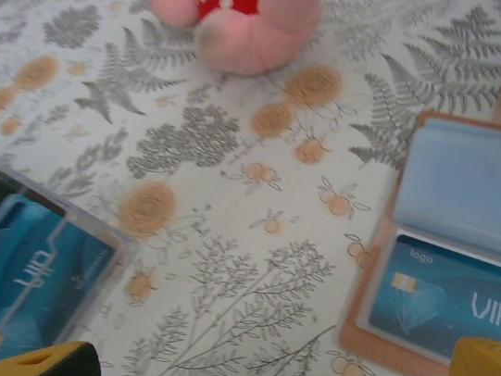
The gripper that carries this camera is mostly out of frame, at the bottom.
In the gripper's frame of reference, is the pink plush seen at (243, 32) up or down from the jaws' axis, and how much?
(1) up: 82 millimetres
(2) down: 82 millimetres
1
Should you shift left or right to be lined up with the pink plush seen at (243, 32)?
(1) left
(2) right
1
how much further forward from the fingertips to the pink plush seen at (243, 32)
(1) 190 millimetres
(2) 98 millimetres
1
